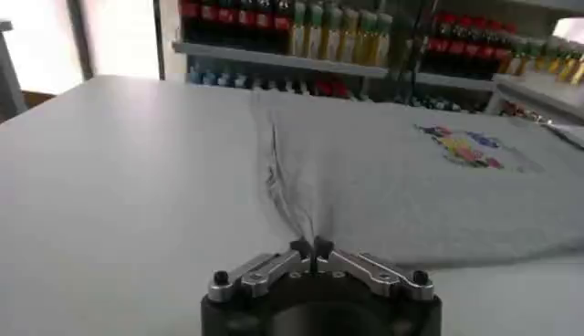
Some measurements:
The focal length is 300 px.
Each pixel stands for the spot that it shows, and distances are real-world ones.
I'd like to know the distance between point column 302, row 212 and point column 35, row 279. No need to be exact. roughly 7 inches
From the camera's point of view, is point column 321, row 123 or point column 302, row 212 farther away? point column 321, row 123
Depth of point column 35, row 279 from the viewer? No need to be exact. roughly 7 inches
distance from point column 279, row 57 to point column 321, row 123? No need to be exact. roughly 34 inches
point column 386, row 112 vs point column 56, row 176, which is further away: point column 386, row 112
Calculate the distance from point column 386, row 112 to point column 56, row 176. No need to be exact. roughly 19 inches
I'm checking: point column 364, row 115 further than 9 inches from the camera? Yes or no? yes
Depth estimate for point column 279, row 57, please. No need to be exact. roughly 48 inches
